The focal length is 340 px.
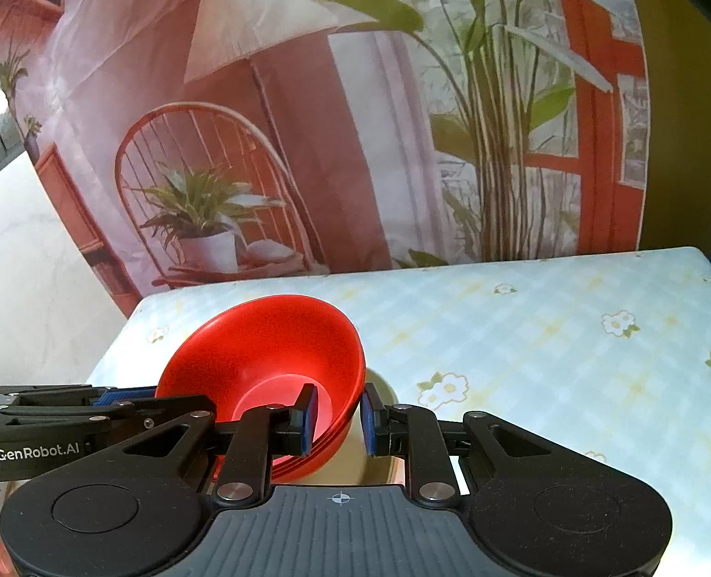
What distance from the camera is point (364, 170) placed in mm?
445

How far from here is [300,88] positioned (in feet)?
1.25

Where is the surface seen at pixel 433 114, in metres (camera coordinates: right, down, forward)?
(0.096, -0.211, 0.369)

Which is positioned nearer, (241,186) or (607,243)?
(607,243)

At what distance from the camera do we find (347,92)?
373 millimetres

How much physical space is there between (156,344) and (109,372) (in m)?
0.10

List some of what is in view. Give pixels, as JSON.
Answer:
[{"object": "plate", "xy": [380, 389]}]

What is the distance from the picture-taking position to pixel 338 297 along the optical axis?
0.43 m

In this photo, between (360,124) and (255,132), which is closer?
(360,124)

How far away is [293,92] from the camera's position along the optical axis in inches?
15.18

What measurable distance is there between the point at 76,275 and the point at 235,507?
3.835 feet

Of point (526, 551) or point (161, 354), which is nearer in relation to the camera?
point (526, 551)

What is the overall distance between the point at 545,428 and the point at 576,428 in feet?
0.09

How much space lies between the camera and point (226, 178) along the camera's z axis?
19.52 inches

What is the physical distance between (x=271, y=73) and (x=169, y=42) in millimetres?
184

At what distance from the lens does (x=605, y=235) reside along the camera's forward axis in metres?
0.38

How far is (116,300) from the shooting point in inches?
32.63

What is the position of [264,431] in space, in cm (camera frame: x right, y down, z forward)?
(-2.3, 3.6, 7.9)
